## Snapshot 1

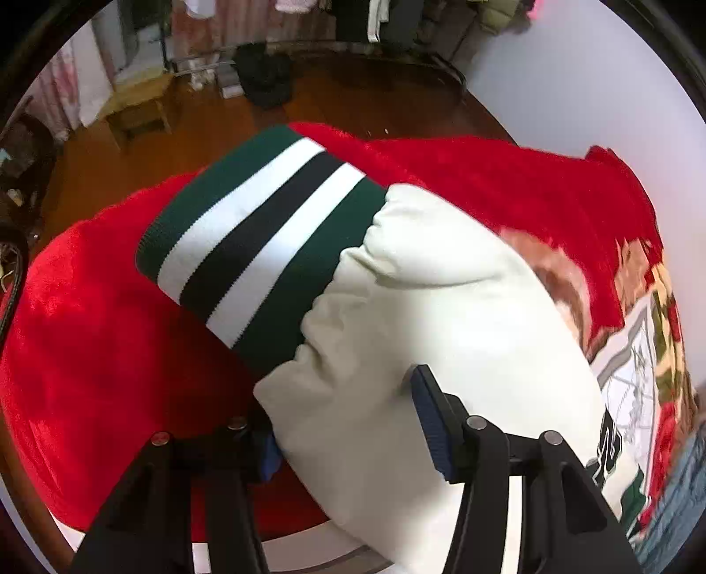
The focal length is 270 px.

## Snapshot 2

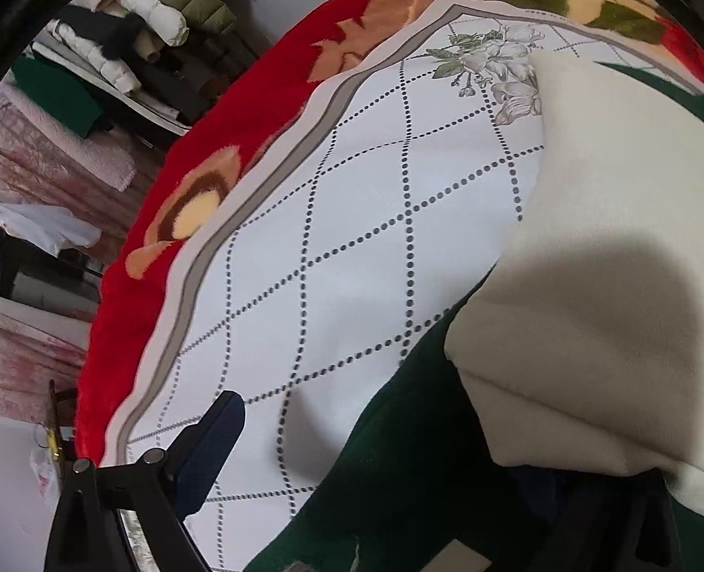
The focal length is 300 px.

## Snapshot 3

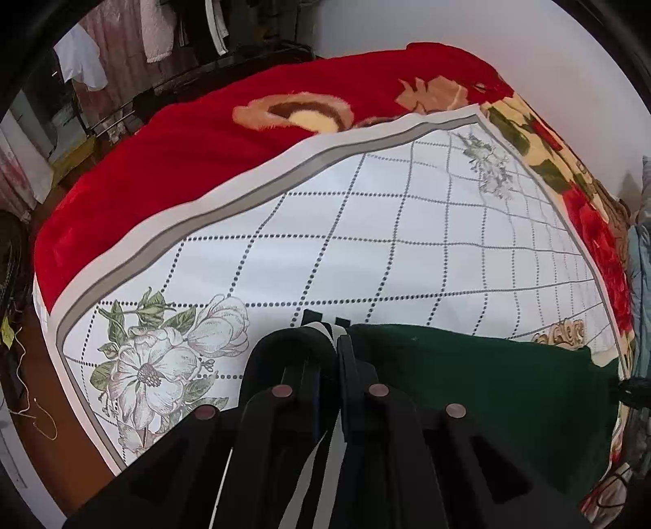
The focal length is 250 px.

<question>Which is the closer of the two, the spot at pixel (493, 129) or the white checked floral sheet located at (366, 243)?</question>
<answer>white checked floral sheet located at (366, 243)</answer>
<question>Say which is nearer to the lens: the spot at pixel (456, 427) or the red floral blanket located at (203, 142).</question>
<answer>spot at pixel (456, 427)</answer>
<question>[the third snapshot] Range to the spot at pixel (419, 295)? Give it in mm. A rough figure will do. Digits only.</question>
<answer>204</answer>
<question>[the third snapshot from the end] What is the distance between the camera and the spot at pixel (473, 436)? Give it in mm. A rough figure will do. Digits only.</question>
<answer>67</answer>
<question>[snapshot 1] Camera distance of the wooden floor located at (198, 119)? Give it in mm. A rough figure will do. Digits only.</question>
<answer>573</answer>
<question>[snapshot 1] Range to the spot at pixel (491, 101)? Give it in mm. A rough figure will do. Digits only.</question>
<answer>898</answer>
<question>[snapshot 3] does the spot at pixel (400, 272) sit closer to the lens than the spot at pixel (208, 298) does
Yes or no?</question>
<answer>no</answer>
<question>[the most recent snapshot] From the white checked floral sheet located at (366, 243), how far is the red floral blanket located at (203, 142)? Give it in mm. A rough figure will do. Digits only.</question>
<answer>205</answer>
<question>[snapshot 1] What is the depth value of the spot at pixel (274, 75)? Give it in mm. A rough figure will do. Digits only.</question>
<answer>609</answer>
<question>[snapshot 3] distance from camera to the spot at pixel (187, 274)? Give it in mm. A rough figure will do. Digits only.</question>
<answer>178</answer>
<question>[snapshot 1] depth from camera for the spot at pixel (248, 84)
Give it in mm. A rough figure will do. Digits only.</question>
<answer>611</answer>
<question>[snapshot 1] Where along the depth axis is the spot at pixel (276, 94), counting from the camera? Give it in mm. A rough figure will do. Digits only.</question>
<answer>643</answer>
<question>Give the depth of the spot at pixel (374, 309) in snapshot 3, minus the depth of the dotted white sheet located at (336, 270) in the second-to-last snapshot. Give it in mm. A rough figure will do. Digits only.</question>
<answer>49</answer>
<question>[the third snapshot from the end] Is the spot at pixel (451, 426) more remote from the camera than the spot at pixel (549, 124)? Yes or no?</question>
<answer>no</answer>
